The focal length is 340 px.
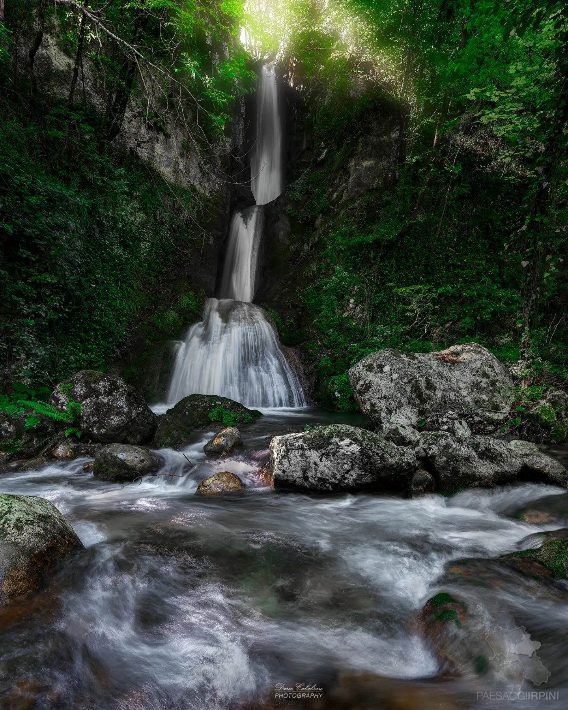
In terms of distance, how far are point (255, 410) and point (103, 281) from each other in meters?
5.51

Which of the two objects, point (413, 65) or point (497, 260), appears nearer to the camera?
point (497, 260)

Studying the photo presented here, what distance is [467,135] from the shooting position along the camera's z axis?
11.5 metres

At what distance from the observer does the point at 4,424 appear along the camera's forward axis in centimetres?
601

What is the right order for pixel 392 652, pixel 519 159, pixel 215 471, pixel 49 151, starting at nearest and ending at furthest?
1. pixel 392 652
2. pixel 215 471
3. pixel 49 151
4. pixel 519 159

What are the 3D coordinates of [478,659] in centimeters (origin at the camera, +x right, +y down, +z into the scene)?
(119, 186, 208)

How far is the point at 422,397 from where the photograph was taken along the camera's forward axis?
685cm

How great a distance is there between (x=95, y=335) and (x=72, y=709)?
27.5 ft

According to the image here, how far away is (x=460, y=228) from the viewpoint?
11.1 m

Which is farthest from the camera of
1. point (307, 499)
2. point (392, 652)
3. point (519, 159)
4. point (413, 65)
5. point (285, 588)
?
point (413, 65)

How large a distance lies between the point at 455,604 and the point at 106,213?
11.3 m

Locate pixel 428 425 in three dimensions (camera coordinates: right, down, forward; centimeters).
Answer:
(270, 131, 636)

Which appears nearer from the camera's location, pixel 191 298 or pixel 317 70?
pixel 191 298

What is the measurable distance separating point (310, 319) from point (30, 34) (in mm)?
11995

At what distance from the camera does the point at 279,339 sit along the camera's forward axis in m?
12.4

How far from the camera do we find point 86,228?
904 cm

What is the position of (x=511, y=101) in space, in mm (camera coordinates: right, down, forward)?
(5617, -6260, 8430)

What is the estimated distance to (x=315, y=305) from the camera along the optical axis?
13.0 metres

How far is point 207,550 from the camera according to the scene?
11.3ft

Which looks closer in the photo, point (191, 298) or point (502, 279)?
point (502, 279)

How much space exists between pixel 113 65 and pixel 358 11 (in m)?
10.1

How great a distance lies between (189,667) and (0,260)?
27.9ft

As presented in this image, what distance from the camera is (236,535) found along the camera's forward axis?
12.4 feet
